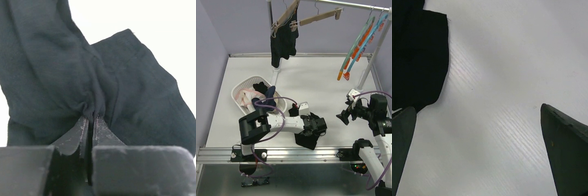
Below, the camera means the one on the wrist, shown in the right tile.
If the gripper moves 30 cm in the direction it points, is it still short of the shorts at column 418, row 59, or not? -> No
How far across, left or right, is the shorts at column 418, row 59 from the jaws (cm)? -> 9 cm to the left
